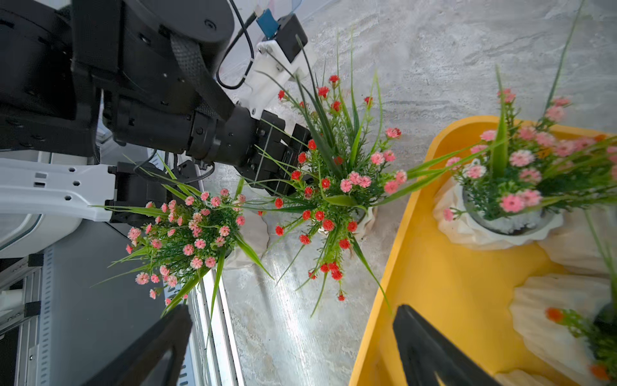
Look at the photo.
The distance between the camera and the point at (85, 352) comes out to 427 mm.
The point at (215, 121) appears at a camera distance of 184 mm.
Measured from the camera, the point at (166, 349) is 78 mm away.
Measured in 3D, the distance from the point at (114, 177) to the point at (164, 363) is 297 mm.
